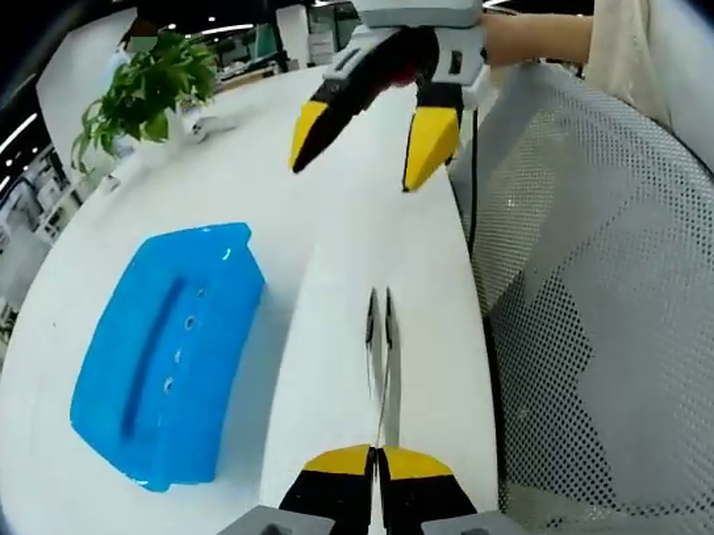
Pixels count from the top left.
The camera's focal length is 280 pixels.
> For the log: distance between the tweezers near (380, 362) and the point at (548, 517)? Use millimeters. A rough figure will do.
About 151 mm, straight-line.
> the depth at the tweezers near (380, 362)? Use millimeters. A rough figure will do.
156 mm.
> Which one is less deep in the scene, the point at (238, 295) or the point at (257, 116)?
The point at (238, 295) is nearer the lens.
> Tell me how far into the scene the point at (548, 517) sits, measured from the camera. Use millimeters. A rough figure will do.
Somewhere near 82 mm.
